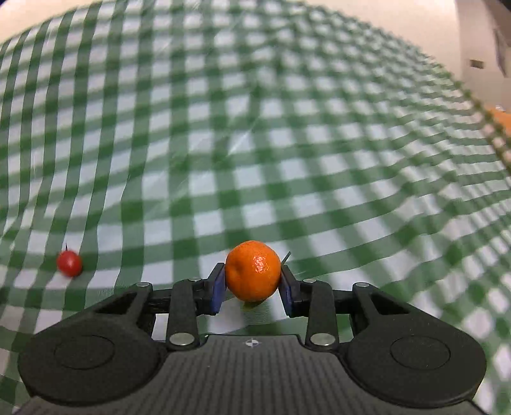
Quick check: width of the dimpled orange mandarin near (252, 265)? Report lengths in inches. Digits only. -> 1.2
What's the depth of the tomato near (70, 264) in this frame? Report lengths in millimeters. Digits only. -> 196
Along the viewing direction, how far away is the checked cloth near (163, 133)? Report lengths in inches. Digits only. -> 12.0
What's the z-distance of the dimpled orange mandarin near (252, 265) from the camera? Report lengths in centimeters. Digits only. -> 12.6
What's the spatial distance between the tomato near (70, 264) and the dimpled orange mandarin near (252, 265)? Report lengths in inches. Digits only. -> 8.3
